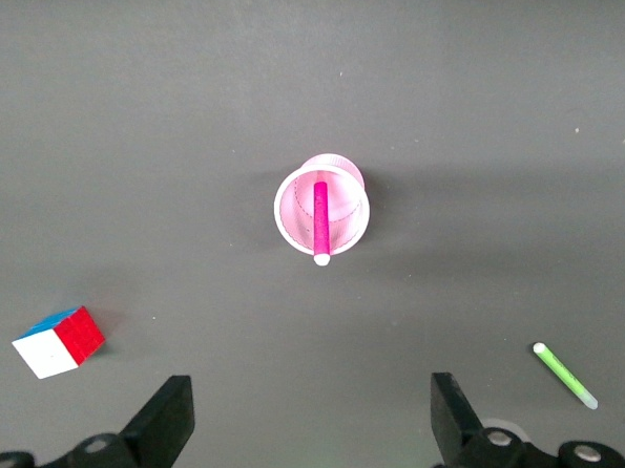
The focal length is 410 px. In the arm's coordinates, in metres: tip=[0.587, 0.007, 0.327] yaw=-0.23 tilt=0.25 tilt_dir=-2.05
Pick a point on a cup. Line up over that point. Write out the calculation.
Cup: pixel (347, 211)
Where the gripper would land: (347, 207)
Gap right in the image ≈ 0.000 m
Gap up in the image ≈ -0.005 m
Image right, in the arm's axes = (cos(yaw), sin(yaw)) = (cos(-0.23), sin(-0.23)) = (0.974, -0.228)
Image up, in the arm's axes = (-sin(yaw), cos(yaw)) = (0.228, 0.974)
Move = gap right * image right + gap up * image up = 0.000 * (0.974, -0.228) + (-0.005) * (0.228, 0.974) = (-0.001, -0.005) m
Target = tip + move = (0.587, 0.007) + (-0.001, -0.005) = (0.586, 0.002) m
Distance to move = sqrt((-0.001)^2 + (-0.005)^2) = 0.005 m
Lined up already (within 0.02 m)? 0.005 < 0.02, so yes
